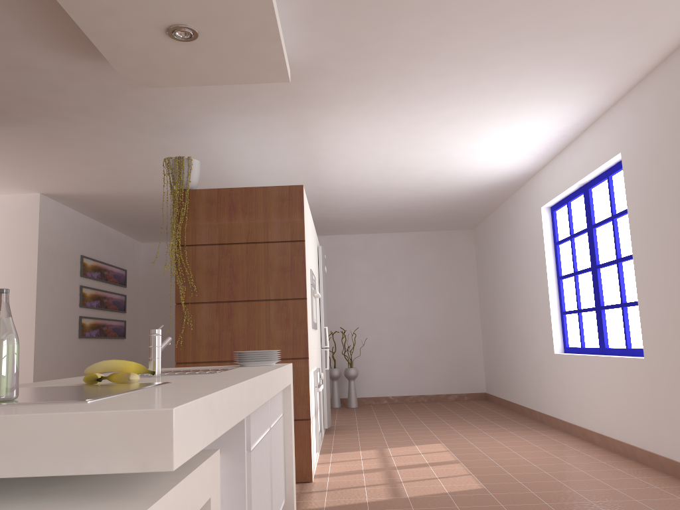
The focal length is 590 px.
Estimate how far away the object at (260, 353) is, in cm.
292.8
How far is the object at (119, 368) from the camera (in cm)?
180.6
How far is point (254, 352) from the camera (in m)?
2.920
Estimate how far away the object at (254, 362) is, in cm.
292.4
